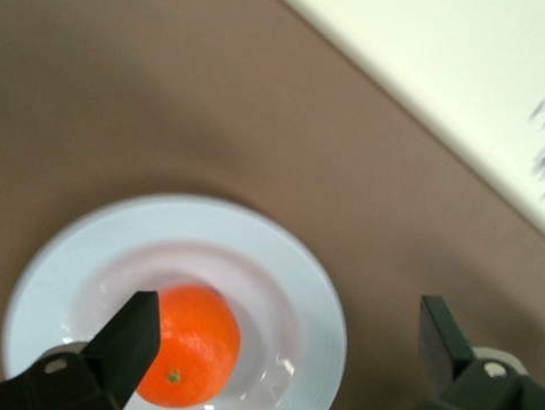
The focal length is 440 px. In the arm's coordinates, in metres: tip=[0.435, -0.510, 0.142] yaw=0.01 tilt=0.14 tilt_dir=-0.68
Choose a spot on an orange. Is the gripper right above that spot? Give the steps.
Orange: pixel (182, 347)
Where the gripper would land: (280, 205)
Error right in the image ≈ -0.062 m
Error up in the image ≈ -0.067 m
Image right, in the arm's axes = (cos(yaw), sin(yaw)) = (cos(0.01), sin(0.01)) = (1.000, 0.010)
Image up, in the arm's axes = (-sin(yaw), cos(yaw)) = (-0.010, 1.000)
Move = error right × image right + error up × image up = -0.062 × (1.000, 0.010) + (-0.067) × (-0.010, 1.000) = (-0.061, -0.068) m
Target = tip + move = (0.435, -0.510) + (-0.061, -0.068) = (0.374, -0.578) m
Distance to move = √((-0.061)² + (-0.068)²) = 0.091 m
Lined up (within 0.02 m)? 0.091 ≥ 0.02, so no
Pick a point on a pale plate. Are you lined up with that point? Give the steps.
Pale plate: pixel (292, 262)
Where the gripper would land: (280, 205)
Error right in the image ≈ 0.007 m
Error up in the image ≈ -0.034 m
Image right, in the arm's axes = (cos(yaw), sin(yaw)) = (cos(0.01), sin(0.01)) = (1.000, 0.010)
Image up, in the arm's axes = (-sin(yaw), cos(yaw)) = (-0.010, 1.000)
Move = error right × image right + error up × image up = 0.007 × (1.000, 0.010) + (-0.034) × (-0.010, 1.000) = (0.007, -0.034) m
Target = tip + move = (0.435, -0.510) + (0.007, -0.034) = (0.442, -0.544) m
Distance to move = √(0.007² + (-0.034)²) = 0.035 m
Lined up (within 0.02 m)? 0.035 ≥ 0.02, so no
